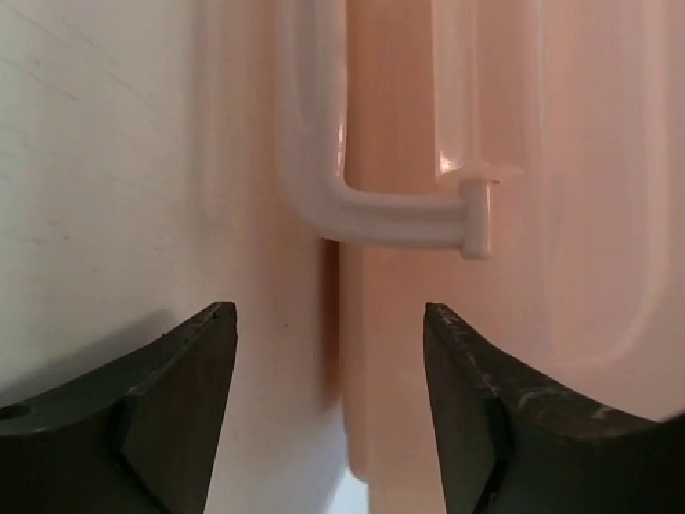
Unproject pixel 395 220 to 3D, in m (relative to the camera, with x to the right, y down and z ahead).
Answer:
(0.013, -0.009, 0.139)

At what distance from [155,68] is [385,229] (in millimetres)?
68

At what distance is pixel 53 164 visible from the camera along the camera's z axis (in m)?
0.098

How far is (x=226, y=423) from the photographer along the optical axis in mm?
174

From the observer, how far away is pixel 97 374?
0.305 ft

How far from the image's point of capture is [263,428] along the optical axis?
8.21 inches

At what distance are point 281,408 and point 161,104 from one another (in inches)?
5.47

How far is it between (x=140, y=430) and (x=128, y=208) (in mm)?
55

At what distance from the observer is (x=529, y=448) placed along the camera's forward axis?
0.209ft

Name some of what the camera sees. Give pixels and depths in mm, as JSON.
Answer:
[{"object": "pale handle", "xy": [385, 212], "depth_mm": 139}]

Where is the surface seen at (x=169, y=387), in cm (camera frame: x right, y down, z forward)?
(-3.1, 2.3, 9.7)

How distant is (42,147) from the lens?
0.095 m

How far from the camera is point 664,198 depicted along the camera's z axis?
20.2 centimetres

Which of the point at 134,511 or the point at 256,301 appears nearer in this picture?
the point at 134,511

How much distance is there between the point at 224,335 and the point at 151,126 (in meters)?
0.054

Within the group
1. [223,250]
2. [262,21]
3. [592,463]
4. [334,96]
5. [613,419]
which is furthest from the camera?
[262,21]

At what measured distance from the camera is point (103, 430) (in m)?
0.072

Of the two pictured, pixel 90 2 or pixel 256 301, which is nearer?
pixel 90 2
